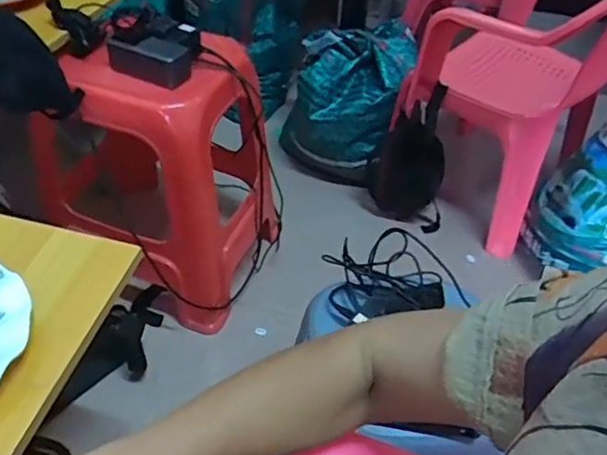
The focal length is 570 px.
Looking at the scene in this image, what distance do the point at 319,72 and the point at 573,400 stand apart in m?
1.070

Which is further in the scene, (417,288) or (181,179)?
(181,179)

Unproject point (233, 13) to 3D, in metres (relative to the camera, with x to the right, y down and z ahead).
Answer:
(-0.171, -0.515, 1.381)

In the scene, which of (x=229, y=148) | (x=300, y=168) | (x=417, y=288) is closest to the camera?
(x=417, y=288)

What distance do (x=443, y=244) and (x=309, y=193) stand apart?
314 millimetres

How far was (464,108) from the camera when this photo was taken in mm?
1109

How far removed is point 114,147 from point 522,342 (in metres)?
0.885

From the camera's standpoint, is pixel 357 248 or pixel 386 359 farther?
pixel 357 248

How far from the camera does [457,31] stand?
1.116 meters

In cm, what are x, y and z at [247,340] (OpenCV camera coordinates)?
(-10.9, 21.9, 109.6)

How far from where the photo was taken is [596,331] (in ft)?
0.891

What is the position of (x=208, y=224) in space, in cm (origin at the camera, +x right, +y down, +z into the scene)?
(-16.4, -0.5, 97.9)

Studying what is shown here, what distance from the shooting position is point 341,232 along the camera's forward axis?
1242 mm

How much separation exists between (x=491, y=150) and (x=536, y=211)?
0.150 meters

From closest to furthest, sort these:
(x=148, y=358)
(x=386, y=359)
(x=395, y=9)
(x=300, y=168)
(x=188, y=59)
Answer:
(x=386, y=359)
(x=188, y=59)
(x=148, y=358)
(x=300, y=168)
(x=395, y=9)

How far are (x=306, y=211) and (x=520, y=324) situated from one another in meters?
0.953

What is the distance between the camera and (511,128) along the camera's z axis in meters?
1.122

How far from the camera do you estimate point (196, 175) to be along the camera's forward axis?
907 mm

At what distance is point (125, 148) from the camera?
3.367 ft

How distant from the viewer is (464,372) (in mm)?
320

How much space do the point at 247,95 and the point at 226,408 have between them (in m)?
0.634

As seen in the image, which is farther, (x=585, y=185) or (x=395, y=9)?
(x=395, y=9)

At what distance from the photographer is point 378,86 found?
126.3 centimetres
